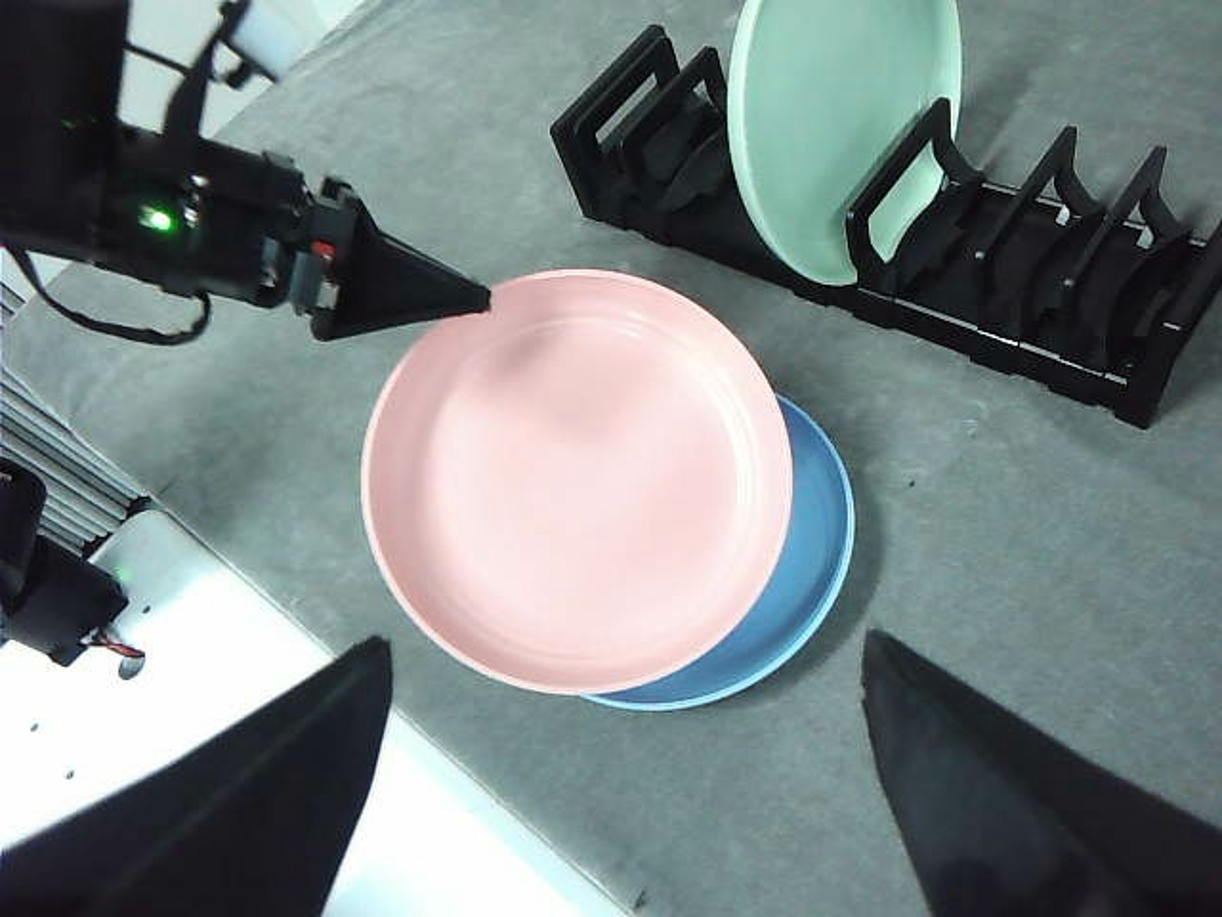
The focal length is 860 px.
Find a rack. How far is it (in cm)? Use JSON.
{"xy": [1032, 325], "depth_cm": 46.4}
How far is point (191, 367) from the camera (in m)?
0.680
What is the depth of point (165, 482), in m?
0.620
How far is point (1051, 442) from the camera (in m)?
0.451
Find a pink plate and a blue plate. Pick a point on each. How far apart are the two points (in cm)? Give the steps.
Pink plate: pixel (575, 469), depth ≈ 42.3 cm
Blue plate: pixel (820, 545), depth ≈ 44.0 cm
Gap in the image plane ≈ 13.0 cm
Depth gap = 44.0 - 42.3 = 1.7 cm
Distance = √(gap in the image plane² + depth gap²) = √(13.0² + 1.7²) = 13.1 cm
